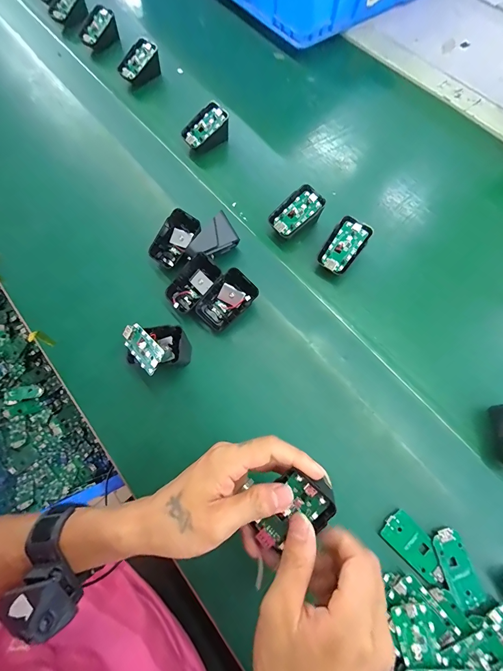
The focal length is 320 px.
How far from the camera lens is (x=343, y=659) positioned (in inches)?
7.08

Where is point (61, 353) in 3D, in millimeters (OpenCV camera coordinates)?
(-226, 21, 384)

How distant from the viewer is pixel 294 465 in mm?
234

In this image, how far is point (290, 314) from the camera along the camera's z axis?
0.390 meters

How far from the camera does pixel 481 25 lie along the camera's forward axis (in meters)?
0.610

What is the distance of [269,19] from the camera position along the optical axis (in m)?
0.569

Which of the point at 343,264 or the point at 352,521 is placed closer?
the point at 352,521

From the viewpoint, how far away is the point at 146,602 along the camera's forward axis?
379 millimetres

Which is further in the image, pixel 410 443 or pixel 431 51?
pixel 431 51

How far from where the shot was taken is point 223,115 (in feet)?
1.541

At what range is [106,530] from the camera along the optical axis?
0.799 ft

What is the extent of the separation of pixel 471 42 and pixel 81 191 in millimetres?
731

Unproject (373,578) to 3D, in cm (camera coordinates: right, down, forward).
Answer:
(7.8, 15.6, 20.8)

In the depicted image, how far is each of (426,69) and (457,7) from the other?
222mm

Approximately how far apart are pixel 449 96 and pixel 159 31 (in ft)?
2.238

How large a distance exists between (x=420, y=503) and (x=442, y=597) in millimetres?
75

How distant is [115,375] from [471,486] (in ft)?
1.309

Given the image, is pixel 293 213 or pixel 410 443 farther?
pixel 293 213

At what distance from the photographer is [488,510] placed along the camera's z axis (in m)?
0.321

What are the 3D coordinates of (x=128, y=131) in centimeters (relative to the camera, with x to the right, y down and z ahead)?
(-17.8, -29.5, 46.7)

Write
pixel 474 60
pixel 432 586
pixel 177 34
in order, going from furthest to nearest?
pixel 177 34, pixel 474 60, pixel 432 586

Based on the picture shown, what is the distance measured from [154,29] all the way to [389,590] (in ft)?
3.692

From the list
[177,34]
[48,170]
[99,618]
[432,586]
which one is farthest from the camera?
[177,34]
